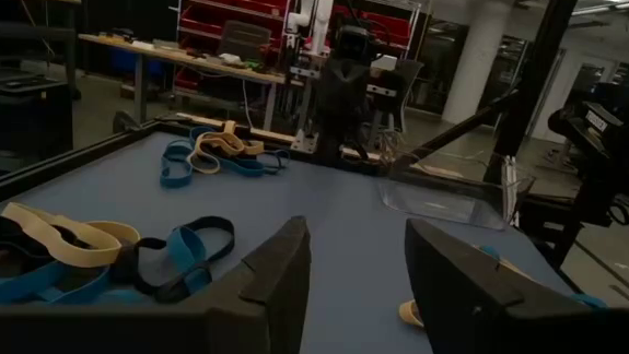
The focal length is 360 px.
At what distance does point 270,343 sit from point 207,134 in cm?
61.3

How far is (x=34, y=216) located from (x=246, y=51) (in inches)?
119.33

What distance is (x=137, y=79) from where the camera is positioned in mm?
3045

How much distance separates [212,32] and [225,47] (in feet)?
1.643

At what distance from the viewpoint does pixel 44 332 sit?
0.036 meters

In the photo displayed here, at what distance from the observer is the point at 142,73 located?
3026mm

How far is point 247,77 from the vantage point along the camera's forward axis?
107.36 inches

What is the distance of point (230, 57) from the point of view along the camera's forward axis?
295.0 cm

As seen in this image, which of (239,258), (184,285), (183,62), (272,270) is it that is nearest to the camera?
(272,270)

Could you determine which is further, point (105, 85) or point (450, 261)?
point (105, 85)

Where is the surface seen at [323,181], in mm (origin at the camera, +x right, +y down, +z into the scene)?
(17, 9, 667)

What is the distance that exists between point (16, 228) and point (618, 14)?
19.799 ft

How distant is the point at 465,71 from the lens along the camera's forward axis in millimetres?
4751

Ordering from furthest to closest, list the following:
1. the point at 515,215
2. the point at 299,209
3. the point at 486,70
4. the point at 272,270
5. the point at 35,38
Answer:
the point at 486,70 → the point at 35,38 → the point at 515,215 → the point at 299,209 → the point at 272,270

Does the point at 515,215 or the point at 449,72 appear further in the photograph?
the point at 449,72

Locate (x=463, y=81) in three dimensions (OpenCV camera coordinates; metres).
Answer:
(2.052, -1.318, 4.778)

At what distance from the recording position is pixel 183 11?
358.8cm

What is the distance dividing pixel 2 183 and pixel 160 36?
12.411ft

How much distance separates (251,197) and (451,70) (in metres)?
4.897

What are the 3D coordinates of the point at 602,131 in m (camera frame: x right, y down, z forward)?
(0.605, -0.095, 0.713)

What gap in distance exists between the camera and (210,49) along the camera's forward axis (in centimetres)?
355.5

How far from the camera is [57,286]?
29.2 centimetres

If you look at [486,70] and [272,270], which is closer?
[272,270]
